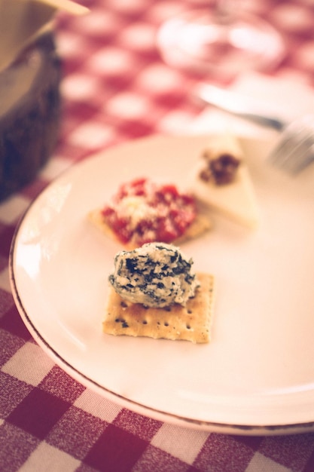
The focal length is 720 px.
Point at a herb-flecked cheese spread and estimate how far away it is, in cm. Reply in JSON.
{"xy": [153, 275], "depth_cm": 34.5}
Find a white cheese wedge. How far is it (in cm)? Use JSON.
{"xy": [231, 192], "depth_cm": 42.0}
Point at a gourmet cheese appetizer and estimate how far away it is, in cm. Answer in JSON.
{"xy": [149, 214], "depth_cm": 39.4}
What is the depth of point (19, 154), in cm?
41.2
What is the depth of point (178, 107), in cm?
51.1
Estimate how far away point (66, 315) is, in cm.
35.0
